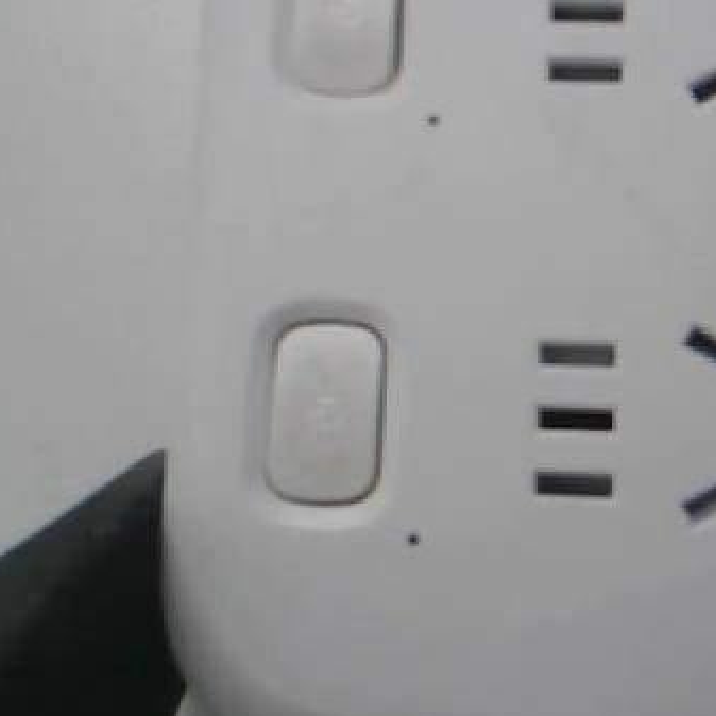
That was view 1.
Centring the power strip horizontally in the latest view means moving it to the left.
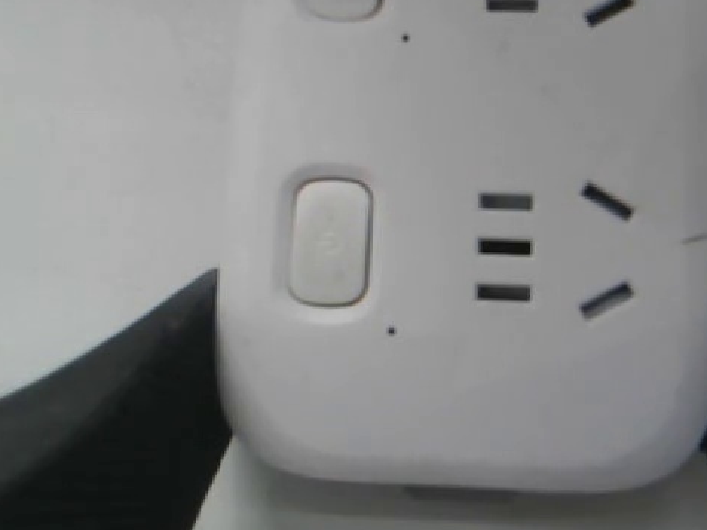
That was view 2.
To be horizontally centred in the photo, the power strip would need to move left.
